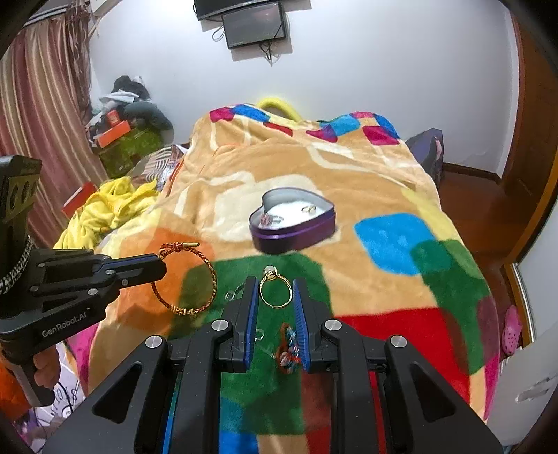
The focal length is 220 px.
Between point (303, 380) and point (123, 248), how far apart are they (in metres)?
0.259

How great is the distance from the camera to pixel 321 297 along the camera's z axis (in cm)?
18.6

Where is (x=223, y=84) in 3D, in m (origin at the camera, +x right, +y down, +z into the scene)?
(-0.356, -1.073, 1.286)

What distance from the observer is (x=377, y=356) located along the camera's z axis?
6.2 cm

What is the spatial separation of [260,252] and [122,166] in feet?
5.813

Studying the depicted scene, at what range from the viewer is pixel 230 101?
1385 mm

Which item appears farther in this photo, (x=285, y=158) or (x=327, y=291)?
(x=285, y=158)

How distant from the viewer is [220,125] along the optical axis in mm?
651

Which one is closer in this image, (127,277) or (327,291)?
(127,277)

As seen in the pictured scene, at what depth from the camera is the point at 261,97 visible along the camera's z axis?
1.325 meters

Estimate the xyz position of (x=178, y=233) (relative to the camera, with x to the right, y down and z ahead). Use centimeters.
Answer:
(-12.8, 0.4, 27.7)

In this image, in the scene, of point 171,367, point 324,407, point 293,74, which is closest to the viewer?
point 171,367

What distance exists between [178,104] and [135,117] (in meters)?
0.379

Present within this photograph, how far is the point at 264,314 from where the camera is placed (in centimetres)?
18.6

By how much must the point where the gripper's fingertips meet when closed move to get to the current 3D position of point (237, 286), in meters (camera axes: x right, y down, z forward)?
(-0.037, 0.020, 0.088)

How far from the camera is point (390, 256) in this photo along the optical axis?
0.207m

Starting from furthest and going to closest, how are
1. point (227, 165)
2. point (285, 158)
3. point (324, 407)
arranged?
point (227, 165)
point (285, 158)
point (324, 407)

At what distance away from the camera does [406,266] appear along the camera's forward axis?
0.628 ft

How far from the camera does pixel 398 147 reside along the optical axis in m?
0.563

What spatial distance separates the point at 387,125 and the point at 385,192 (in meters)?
0.511

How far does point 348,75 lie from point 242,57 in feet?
2.383

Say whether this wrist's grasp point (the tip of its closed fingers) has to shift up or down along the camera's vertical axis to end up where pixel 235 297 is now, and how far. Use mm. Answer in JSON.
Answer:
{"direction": "down", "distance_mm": 30}

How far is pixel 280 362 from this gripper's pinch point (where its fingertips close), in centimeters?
7.1

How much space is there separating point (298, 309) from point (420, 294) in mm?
145

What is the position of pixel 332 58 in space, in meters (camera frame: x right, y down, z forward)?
(0.390, -1.107, 1.018)

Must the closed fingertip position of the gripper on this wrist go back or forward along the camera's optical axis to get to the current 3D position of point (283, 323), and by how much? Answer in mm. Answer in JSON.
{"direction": "forward", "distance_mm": 47}

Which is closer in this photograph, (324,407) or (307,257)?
(324,407)
